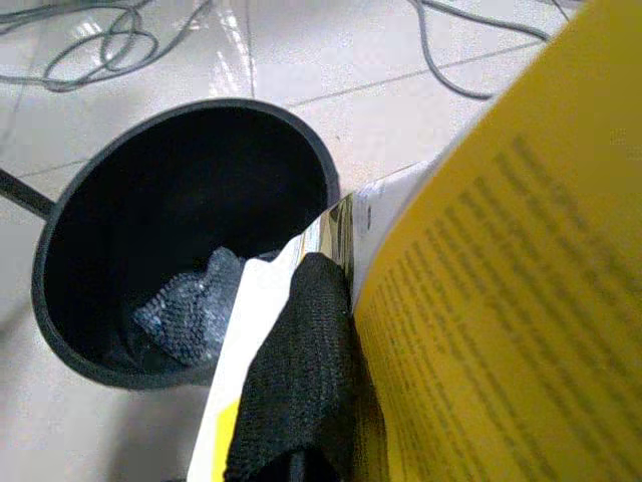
### Would point (339, 46) be more than 40 cm from the camera in this shot? (yes/no)
yes

### How far into the scene is point (440, 372), counting from the camera? Round it.
I'd estimate 6 cm.

### What's the depth of point (492, 30) in this frame? Round it.
Maybe 68 cm.

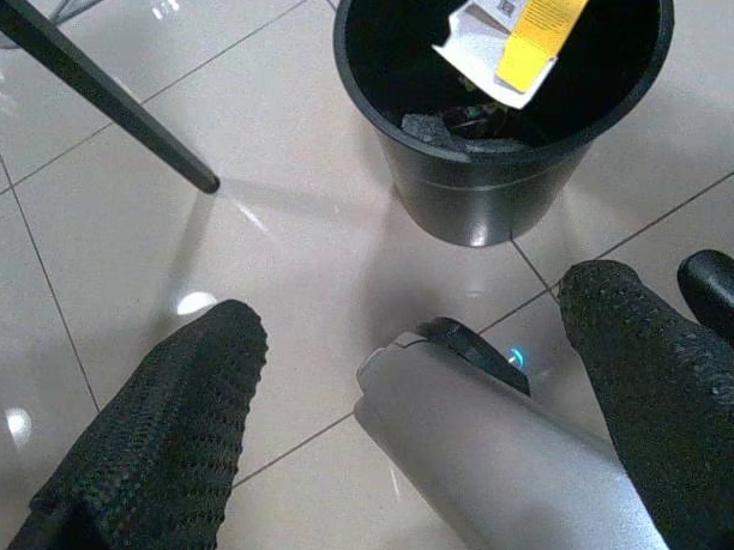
### Would point (180, 477) be more than 8.3 cm from the camera in this shot? (yes/no)
no

### How far into the scene is point (143, 425), counting from the camera? Round it.
I'd estimate 6 cm.

### What's the depth of point (362, 213) in this frame? Round it.
Maybe 63 cm.

